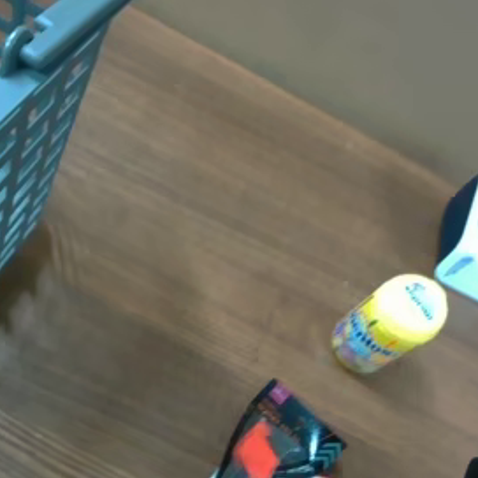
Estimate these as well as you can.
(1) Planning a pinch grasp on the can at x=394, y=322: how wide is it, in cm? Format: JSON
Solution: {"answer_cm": 5.3}
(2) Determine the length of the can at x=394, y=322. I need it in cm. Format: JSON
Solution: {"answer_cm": 10.6}
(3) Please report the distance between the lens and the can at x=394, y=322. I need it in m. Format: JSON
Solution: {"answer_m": 0.456}
